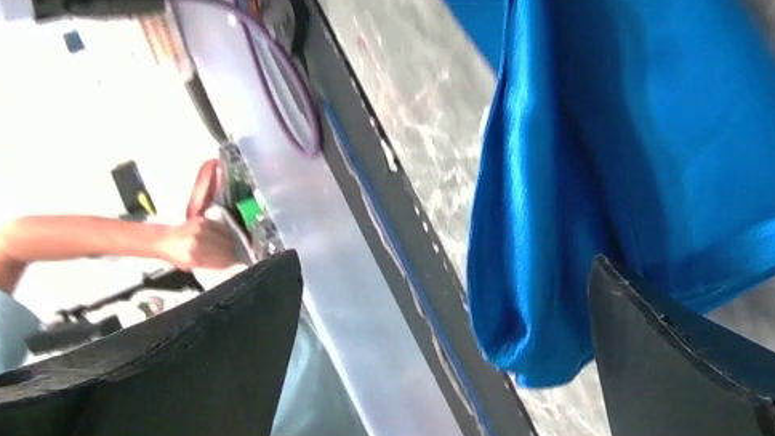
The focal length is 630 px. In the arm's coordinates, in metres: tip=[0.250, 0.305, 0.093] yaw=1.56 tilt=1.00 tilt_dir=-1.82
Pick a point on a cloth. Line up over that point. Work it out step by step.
Cloth: pixel (655, 143)
Spot straight below the gripper: (527, 230)
Gap right in the picture: about 0.008 m
Gap up in the picture: about 0.018 m
Picture right, in the arm's axes = (cos(yaw), sin(yaw)) = (cos(1.56), sin(1.56)) = (0.011, 1.000)
Picture up, in the arm's axes = (-sin(yaw), cos(yaw)) = (-1.000, 0.011)
Move = gap right * picture right + gap up * picture up = 0.008 * (0.011, 1.000) + 0.018 * (-1.000, 0.011) = (-0.018, 0.008) m
New position = tip + move = (0.250, 0.305) + (-0.018, 0.008) = (0.232, 0.313) m
Distance to move = sqrt((-0.018)^2 + 0.008^2) = 0.01970 m
Lined up before the move (within 0.02 m)? 0.01970 < 0.02, so yes
